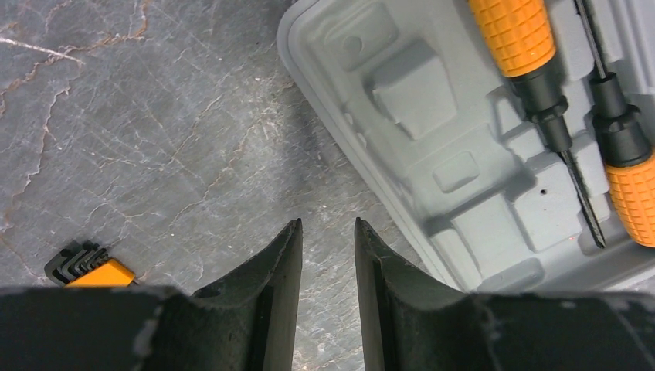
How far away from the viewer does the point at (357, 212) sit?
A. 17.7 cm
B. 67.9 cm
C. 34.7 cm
A. 17.7 cm
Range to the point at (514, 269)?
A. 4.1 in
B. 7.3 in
B. 7.3 in
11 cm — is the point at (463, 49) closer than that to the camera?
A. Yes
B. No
B. No
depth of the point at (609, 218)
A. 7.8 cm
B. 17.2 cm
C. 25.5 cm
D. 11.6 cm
B. 17.2 cm
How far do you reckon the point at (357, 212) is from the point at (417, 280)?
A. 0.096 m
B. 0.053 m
A. 0.096 m
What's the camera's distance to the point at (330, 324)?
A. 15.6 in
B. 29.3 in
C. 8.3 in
C. 8.3 in
